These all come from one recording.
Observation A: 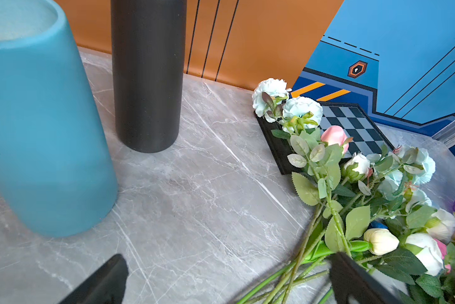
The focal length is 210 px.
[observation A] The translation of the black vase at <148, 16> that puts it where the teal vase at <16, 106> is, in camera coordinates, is 4 cm to the left, 9 cm down and 8 cm back.
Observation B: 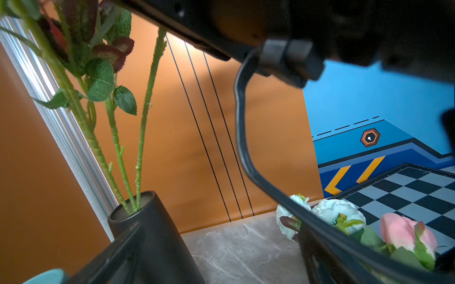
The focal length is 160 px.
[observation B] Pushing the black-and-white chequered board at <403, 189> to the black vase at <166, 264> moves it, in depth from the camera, closer
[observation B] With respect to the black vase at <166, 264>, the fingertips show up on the right side of the frame.
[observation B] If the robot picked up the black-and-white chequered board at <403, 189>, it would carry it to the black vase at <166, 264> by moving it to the left in the frame.
